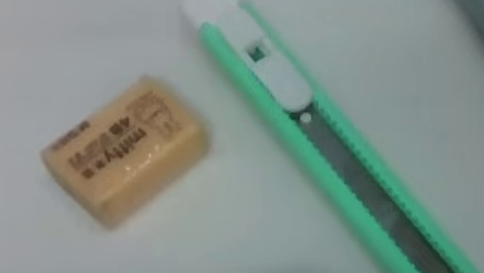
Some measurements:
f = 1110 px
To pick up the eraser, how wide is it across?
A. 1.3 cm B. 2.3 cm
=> B
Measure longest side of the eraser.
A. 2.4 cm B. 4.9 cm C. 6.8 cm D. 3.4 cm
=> D
